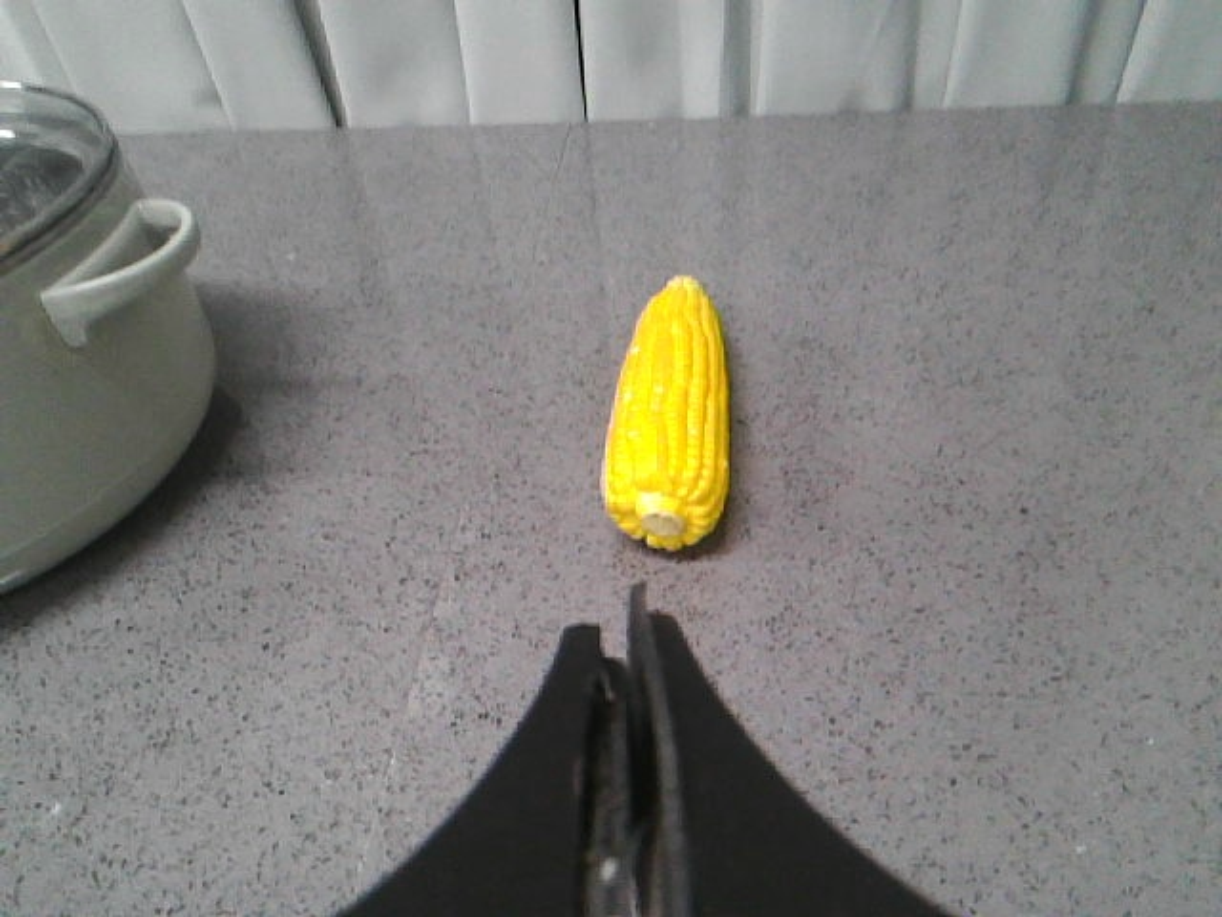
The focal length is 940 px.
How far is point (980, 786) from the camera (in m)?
0.30
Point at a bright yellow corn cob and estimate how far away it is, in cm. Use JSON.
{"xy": [669, 430], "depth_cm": 37.8}
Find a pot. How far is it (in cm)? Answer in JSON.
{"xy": [107, 358], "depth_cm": 36.8}
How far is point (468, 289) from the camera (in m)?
0.56
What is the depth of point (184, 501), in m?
0.43
